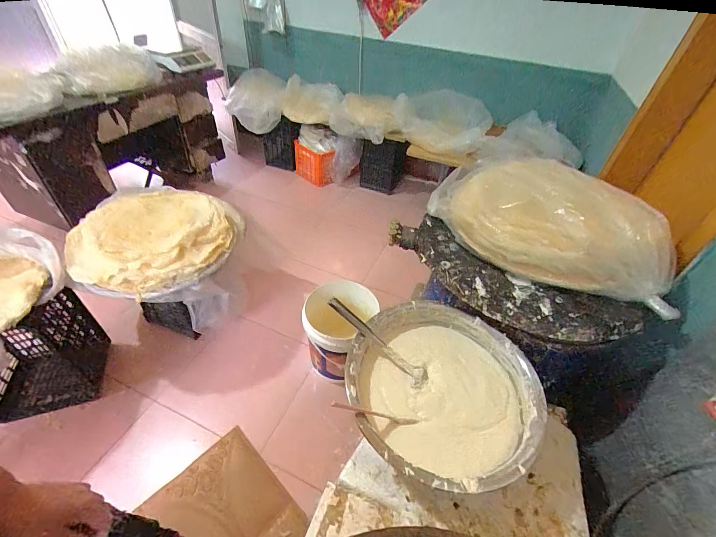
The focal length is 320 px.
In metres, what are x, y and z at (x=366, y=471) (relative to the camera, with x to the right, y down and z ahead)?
(0.017, 0.432, 0.691)

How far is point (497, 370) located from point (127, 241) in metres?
1.290

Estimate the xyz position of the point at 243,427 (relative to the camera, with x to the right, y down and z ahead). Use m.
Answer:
(-0.477, 0.661, 1.352)

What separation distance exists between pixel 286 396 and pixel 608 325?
121.1cm

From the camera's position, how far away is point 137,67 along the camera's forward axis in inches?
68.90

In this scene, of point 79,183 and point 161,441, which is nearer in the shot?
point 161,441

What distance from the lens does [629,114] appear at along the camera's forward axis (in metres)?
1.648

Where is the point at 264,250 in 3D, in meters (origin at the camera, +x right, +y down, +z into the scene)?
(-0.516, -0.097, 1.783)

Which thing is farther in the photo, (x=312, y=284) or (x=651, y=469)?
(x=312, y=284)

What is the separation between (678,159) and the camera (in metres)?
1.275

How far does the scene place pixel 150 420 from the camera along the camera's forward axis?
1.270 meters

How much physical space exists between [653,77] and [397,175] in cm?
153.1

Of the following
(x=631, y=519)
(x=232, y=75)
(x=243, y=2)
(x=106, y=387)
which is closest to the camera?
(x=631, y=519)

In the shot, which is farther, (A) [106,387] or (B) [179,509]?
(A) [106,387]

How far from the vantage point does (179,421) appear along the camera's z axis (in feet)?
4.281

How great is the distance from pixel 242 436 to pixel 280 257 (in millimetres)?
933

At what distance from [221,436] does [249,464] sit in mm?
197

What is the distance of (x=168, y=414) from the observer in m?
1.305

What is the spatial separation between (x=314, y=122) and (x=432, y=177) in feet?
3.232

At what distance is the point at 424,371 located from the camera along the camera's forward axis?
779mm

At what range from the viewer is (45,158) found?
154.6 centimetres

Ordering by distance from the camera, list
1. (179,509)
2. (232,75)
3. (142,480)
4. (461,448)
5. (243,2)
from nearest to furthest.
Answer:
1. (461,448)
2. (179,509)
3. (142,480)
4. (243,2)
5. (232,75)

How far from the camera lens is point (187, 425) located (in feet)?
4.265
